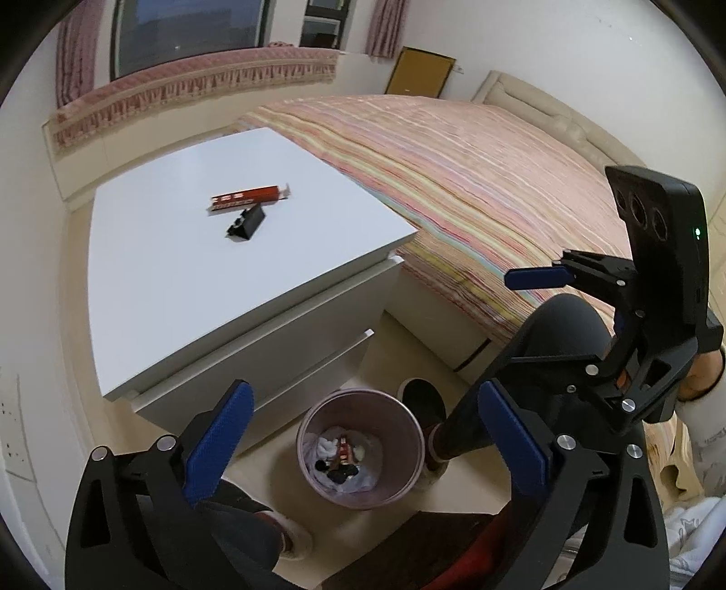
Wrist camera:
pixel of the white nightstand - (181, 290)
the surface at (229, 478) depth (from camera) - 18.9 inches.
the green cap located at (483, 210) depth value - Not in frame.
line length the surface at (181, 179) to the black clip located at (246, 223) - 7.1 inches.
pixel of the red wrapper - (343, 453)
